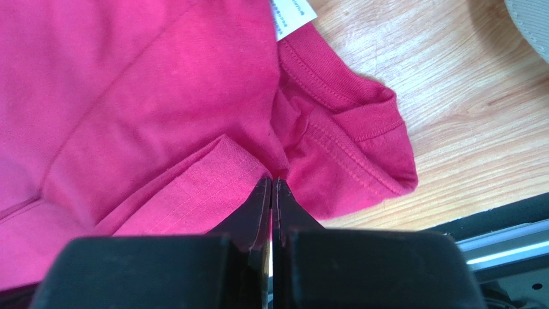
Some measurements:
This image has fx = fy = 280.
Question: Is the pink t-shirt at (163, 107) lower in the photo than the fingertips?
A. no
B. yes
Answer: A

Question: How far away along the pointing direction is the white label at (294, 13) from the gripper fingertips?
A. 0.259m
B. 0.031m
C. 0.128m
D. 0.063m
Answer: D

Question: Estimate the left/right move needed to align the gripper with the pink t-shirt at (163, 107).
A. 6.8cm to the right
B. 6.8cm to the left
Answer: B

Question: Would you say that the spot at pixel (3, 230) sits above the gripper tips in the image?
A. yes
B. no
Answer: B

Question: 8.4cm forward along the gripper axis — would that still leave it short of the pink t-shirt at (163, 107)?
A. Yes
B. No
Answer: B

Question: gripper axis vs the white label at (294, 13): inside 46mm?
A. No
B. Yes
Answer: A

